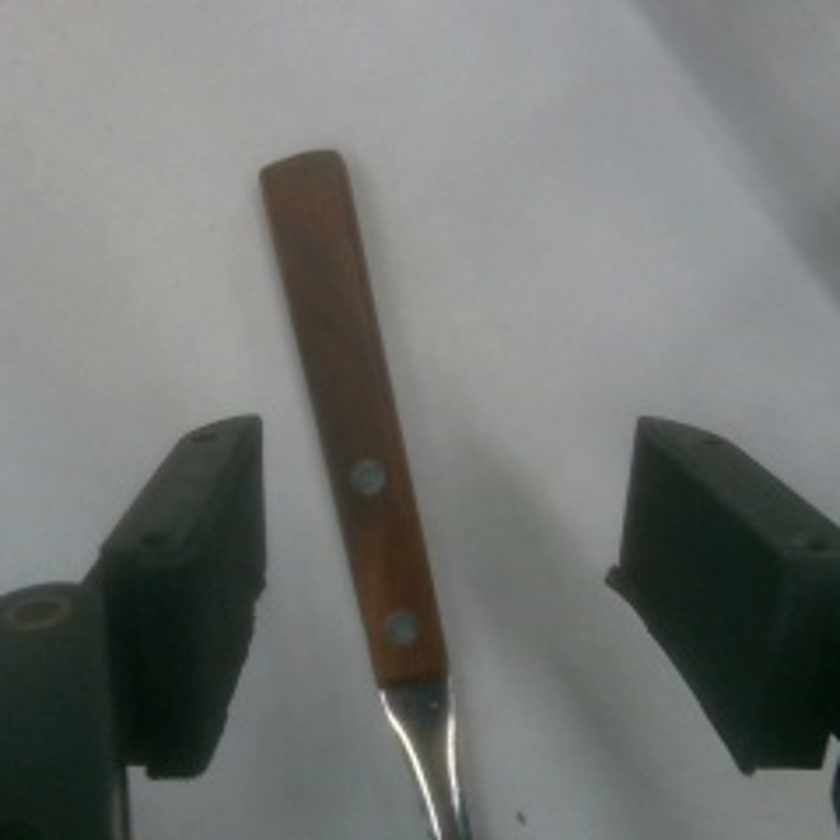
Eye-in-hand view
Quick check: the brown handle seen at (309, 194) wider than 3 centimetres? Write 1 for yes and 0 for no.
0
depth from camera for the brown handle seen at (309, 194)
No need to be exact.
Approximately 14 centimetres.
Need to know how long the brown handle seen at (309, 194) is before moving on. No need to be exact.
Approximately 10 centimetres.
